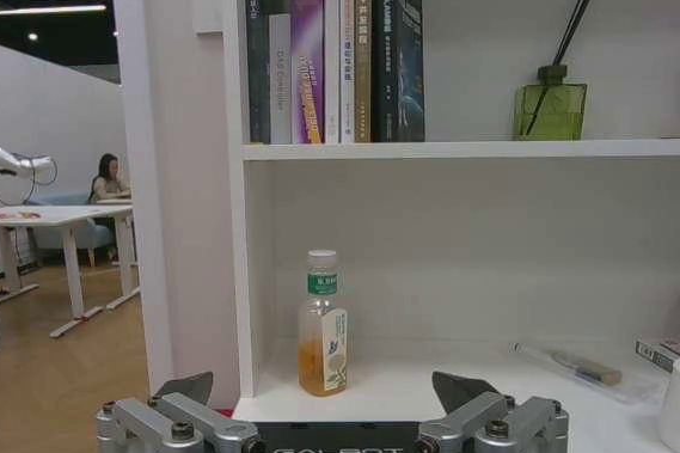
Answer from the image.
[request] Let me know the length of the orange drink bottle.
[reply] 0.205 m
[request] What's the minimum gripper opening that fits around the orange drink bottle?
[reply] 0.070 m
[request] What's the depth to the orange drink bottle?
[reply] 0.637 m
